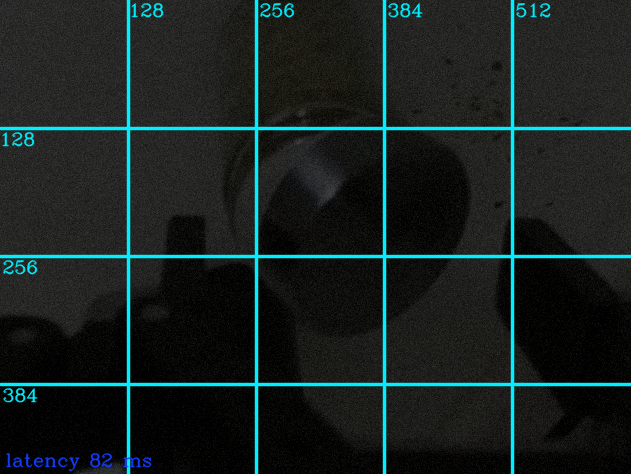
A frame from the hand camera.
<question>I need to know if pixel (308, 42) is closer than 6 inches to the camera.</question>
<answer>no</answer>
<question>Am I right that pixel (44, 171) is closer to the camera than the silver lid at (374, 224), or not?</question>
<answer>no</answer>
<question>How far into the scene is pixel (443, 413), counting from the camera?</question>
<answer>That's 13.4 inches.</answer>
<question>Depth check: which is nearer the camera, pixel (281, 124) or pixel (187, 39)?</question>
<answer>Pixel (281, 124) is in front.</answer>
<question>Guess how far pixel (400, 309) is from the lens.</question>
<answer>The depth is 6.7 inches.</answer>
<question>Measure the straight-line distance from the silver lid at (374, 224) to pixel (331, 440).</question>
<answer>The distance is about 2.7 inches.</answer>
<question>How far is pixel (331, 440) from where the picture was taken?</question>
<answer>Roughly 3.6 inches from the viewpoint.</answer>
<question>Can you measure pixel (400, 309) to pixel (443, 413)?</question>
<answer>It comes to 7.2 inches.</answer>
